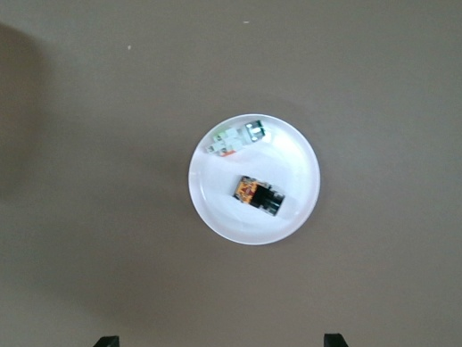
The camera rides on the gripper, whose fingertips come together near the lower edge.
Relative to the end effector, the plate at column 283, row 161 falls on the right.
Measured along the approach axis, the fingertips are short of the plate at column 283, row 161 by 34.1 cm.
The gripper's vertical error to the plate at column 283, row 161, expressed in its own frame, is 9.8 cm up.
